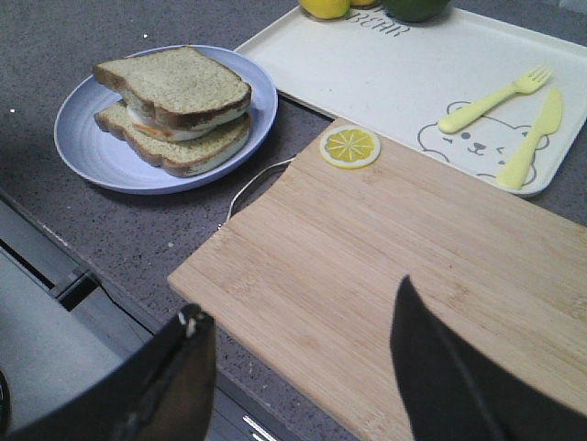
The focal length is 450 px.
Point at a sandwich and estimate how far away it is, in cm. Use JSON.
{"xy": [180, 114], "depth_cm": 40.2}
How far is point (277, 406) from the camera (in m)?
0.305
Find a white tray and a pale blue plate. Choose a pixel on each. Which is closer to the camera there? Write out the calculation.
White tray: pixel (378, 73), depth ≈ 53.1 cm
Pale blue plate: pixel (101, 158), depth ≈ 45.9 cm
Depths: 45.9 < 53.1
Closer to the camera: pale blue plate
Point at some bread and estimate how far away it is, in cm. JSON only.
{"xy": [182, 158], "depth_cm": 42.8}
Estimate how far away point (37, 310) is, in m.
1.388
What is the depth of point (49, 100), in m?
0.533
